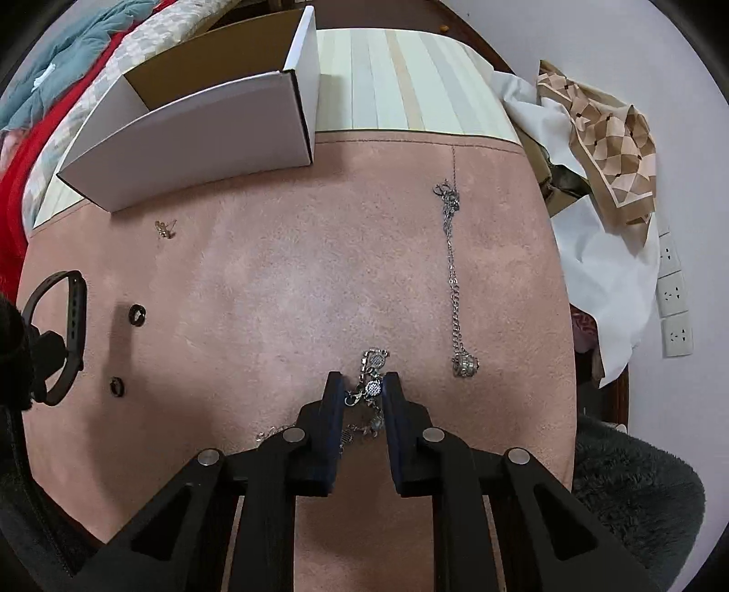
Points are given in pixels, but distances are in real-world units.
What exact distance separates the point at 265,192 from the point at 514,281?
0.153 m

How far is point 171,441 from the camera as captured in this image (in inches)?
4.79

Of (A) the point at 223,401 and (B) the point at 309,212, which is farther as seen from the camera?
(B) the point at 309,212

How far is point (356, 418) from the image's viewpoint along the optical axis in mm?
127

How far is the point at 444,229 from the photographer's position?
0.479 feet

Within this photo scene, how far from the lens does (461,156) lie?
157mm

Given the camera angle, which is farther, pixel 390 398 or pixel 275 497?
pixel 390 398

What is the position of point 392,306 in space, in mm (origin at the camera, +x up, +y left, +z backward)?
(1, -14, -138)

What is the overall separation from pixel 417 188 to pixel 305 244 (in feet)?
0.239

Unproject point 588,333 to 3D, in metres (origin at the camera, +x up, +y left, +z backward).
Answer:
(-0.050, -0.471, -0.445)

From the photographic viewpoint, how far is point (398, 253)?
14.3cm

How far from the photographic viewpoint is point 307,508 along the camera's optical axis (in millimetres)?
117

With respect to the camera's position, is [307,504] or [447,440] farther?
[307,504]

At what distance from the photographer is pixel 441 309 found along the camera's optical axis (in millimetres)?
138

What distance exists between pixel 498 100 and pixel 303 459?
28.5cm

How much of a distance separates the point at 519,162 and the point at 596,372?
22.57 inches

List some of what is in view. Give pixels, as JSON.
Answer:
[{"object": "silver bracelet", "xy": [370, 391]}]

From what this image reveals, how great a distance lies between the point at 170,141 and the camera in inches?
4.21
